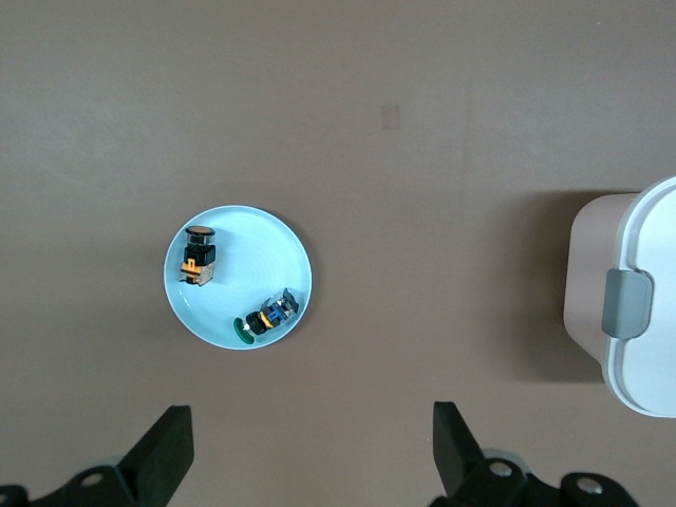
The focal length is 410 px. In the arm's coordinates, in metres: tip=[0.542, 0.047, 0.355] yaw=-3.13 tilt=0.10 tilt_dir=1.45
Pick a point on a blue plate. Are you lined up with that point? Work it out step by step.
Blue plate: at (261, 258)
Spot straight below the gripper: (336, 254)
Gap right in the picture ~ -0.096 m
Gap up in the picture ~ -0.002 m
Picture right, in the arm's axes = (cos(yaw), sin(yaw)) = (cos(-3.13), sin(-3.13)) = (-1.000, -0.012)
Picture up, in the arm's axes = (-sin(yaw), cos(yaw)) = (0.012, -1.000)
Move = gap right * picture right + gap up * picture up = -0.096 * (-1.000, -0.012) + (-0.002) * (0.012, -1.000) = (0.096, 0.003) m
New position = tip + move = (0.542, 0.047) + (0.096, 0.003) = (0.638, 0.050) m
Distance to move = sqrt(0.096**2 + 0.003**2) = 0.096 m
Lined up (within 0.02 m)? 0.096 >= 0.02, so no
